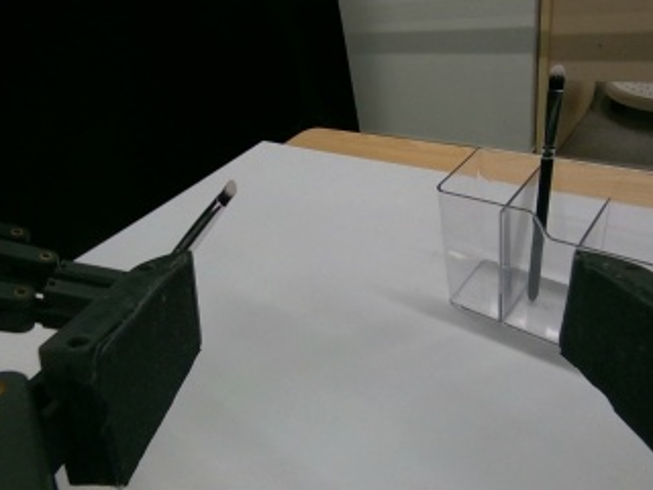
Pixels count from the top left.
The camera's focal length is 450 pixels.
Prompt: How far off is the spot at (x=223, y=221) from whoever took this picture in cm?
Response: Approx. 50.8 cm

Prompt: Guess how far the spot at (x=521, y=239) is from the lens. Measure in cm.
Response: Approx. 24.8 cm

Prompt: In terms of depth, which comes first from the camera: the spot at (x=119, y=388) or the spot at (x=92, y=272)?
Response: The spot at (x=119, y=388)

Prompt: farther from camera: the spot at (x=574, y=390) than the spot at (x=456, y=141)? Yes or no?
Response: No

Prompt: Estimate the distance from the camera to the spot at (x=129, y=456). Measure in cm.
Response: Approx. 6.9 cm

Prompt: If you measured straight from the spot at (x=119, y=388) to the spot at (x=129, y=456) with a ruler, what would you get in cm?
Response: Approx. 1.2 cm

